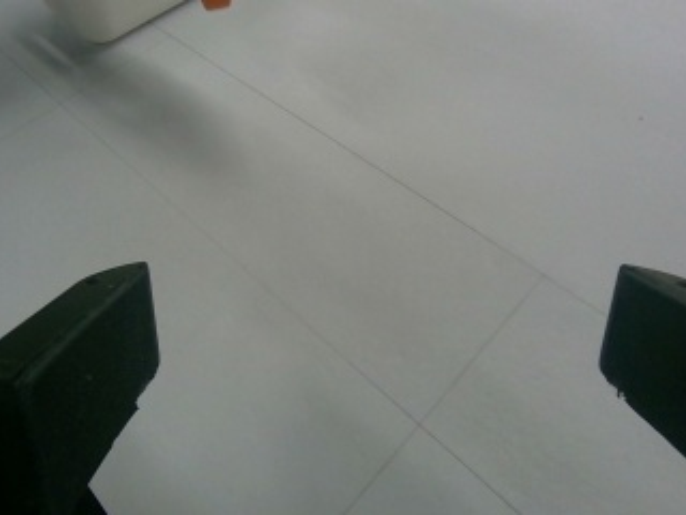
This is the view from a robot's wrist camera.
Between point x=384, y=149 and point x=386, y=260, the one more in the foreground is point x=386, y=260.
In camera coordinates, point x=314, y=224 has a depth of twenty-four centimetres.
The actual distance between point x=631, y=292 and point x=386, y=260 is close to fifteen centimetres.
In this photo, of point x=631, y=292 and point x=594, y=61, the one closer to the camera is point x=631, y=292.
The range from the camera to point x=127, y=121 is twenty-nine centimetres.
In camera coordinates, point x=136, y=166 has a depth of twenty-seven centimetres.
